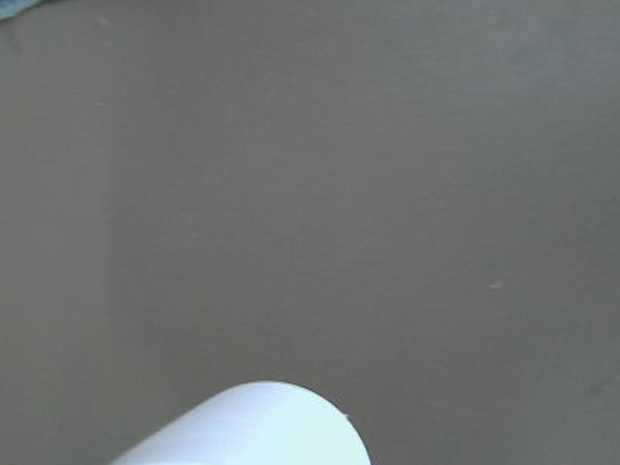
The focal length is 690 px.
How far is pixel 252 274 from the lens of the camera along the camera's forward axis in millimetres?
248

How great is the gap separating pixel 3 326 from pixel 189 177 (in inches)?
3.49

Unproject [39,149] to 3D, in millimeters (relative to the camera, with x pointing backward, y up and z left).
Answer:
(-263, 32, 103)

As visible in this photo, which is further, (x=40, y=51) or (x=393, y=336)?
(x=40, y=51)

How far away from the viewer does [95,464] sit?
0.826ft

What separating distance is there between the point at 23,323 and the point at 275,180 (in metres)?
0.108

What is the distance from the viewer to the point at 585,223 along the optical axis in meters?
0.233

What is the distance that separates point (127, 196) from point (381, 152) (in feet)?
0.314

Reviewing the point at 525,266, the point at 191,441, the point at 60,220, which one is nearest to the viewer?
the point at 191,441

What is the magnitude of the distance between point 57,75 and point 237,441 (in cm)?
17.6

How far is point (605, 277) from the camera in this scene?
9.08 inches

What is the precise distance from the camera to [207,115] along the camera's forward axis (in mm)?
254

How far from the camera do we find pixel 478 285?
237 mm

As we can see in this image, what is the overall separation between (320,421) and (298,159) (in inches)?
3.83

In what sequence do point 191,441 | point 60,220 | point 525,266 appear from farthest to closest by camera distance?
1. point 60,220
2. point 525,266
3. point 191,441

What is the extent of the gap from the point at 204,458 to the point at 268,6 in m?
0.173

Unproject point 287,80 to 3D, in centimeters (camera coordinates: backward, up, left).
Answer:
(-25.1, 5.6, 0.8)

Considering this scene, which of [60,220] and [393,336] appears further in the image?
[60,220]

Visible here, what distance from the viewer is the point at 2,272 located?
0.858ft

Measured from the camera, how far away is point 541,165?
0.774 ft

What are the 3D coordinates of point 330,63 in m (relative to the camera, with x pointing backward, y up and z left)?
(-0.249, 0.062, -0.008)

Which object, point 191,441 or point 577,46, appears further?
point 577,46

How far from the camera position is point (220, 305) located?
0.817ft
